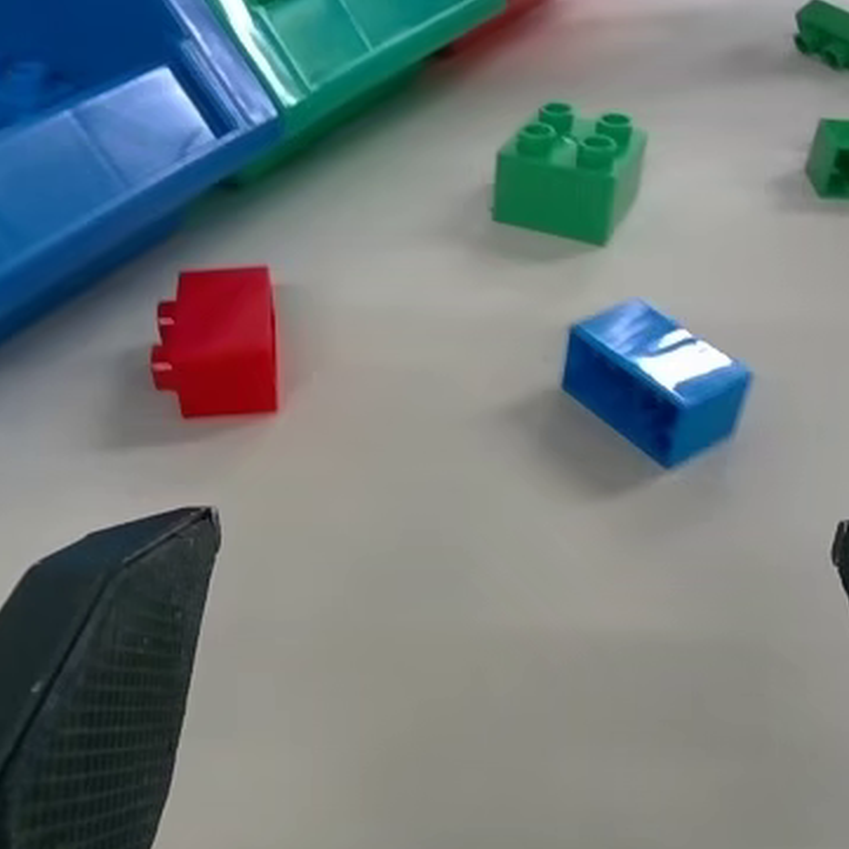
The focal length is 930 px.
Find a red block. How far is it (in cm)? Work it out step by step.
Pixel: (215, 353)
Edges: (154, 347), (276, 338)
Size in pixels = √((276 - 154)² + (347 - 338)²) = 122 px
Real size ≈ 2.6 cm
Distance from the camera = focal length × real size / size in pixels = 930 × 2.6 / 122 = 19.8 cm
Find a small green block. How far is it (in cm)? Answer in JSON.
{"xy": [570, 168], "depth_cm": 23.9}
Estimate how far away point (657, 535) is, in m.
0.17
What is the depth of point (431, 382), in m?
0.20
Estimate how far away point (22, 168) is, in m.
0.18
